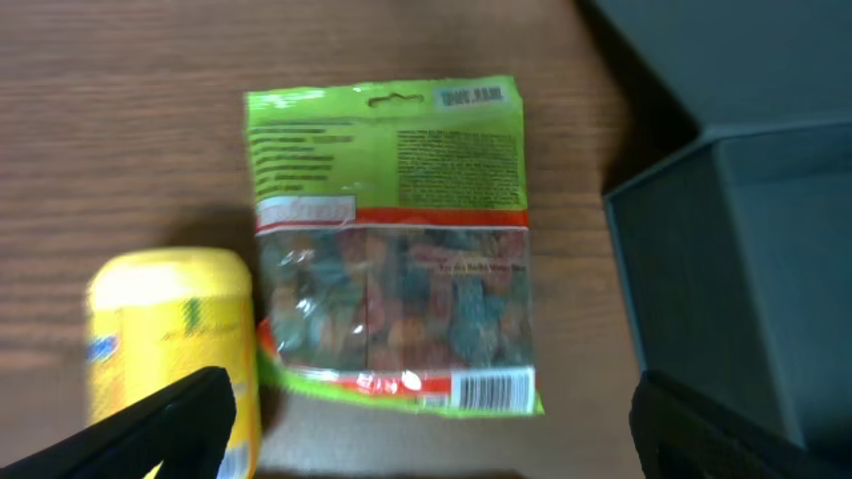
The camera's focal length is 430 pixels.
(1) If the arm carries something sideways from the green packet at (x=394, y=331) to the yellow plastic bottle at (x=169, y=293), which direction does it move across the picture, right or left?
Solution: left
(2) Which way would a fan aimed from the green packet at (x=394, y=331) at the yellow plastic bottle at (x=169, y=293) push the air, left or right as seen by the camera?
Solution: left
